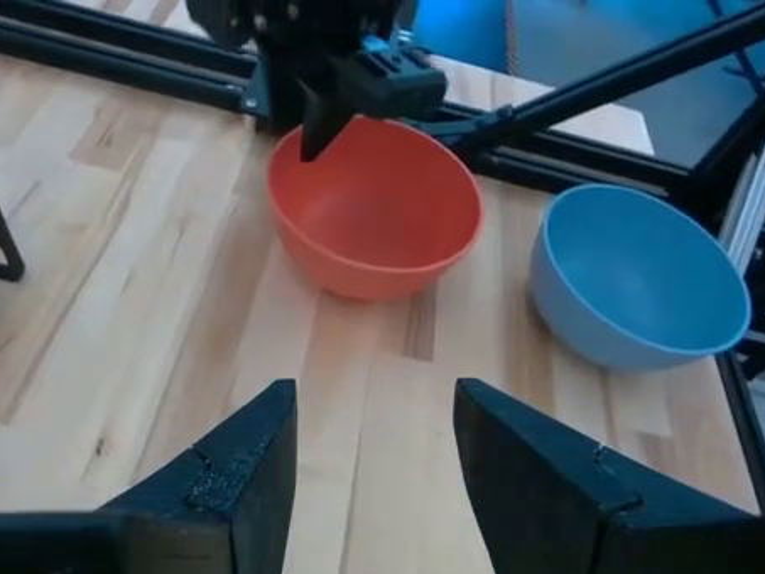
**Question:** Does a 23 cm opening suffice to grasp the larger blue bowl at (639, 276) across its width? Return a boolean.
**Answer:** True

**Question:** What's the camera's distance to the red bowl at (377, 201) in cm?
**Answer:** 43.5 cm.

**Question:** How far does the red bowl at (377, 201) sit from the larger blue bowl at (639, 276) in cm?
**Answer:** 21.7 cm.

